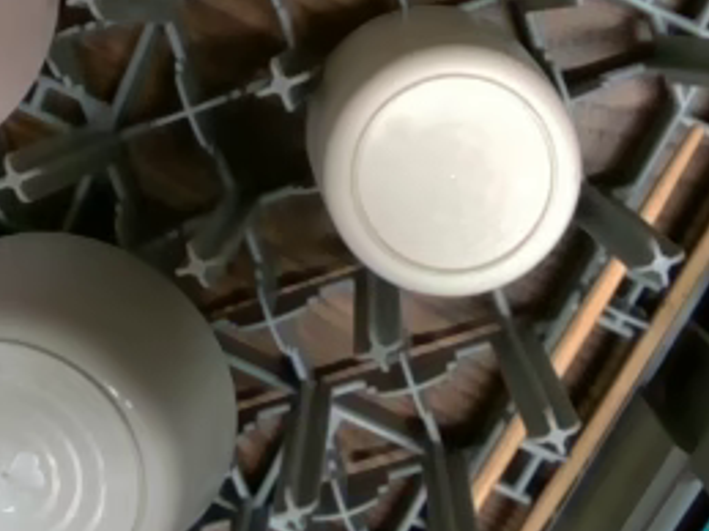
the pale bowl at column 42, row 425 to the small cup at column 447, row 154 depth separation: 4.2 cm
the point at column 250, row 436 distance from viewpoint: 32.9 cm
the point at column 704, row 160 z-depth: 30.5 cm
depth at the point at column 20, row 94: 25.5 cm
the point at column 184, row 121 z-depth: 30.1 cm
distance camera to the point at column 403, row 387: 32.0 cm
the point at column 220, row 171 camera range: 29.9 cm
